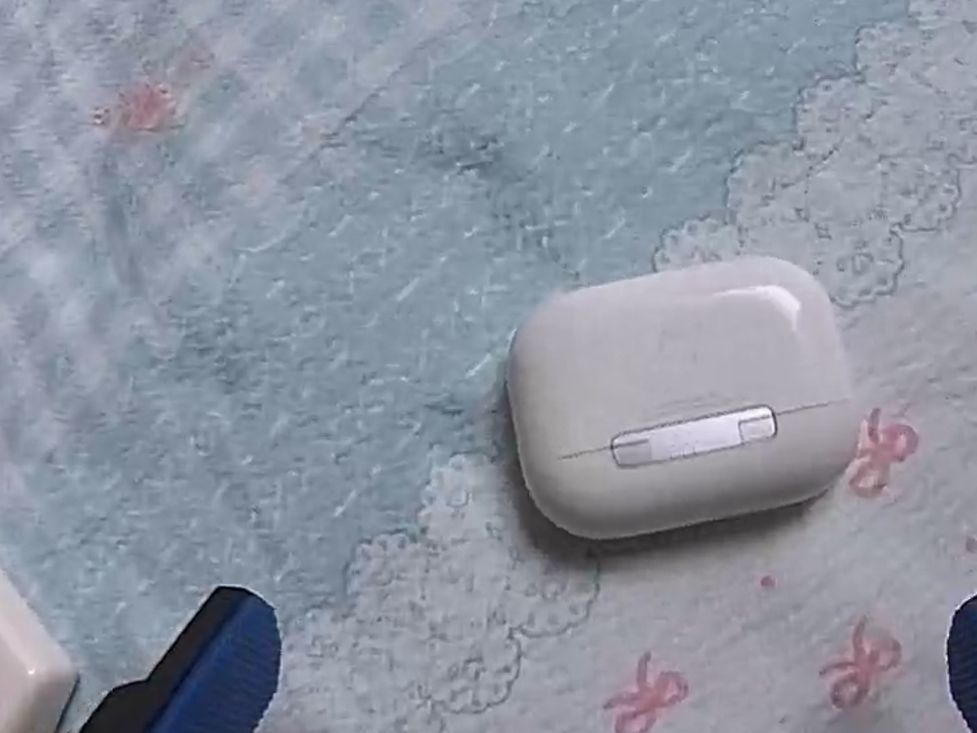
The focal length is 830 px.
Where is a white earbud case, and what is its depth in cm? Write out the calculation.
Position in the image: (676, 398)
Endpoints: (515, 430), (846, 364)
Size in the image = √((846 − 515)² + (430 − 364)²) = 338 px
Real size ≈ 5.7 cm
Distance = focal length × real size ÷ size in the image = 830 × 5.7 ÷ 338 = 14.0 cm
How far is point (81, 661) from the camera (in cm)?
14.5
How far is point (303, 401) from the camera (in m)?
0.154
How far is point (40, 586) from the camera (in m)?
0.149
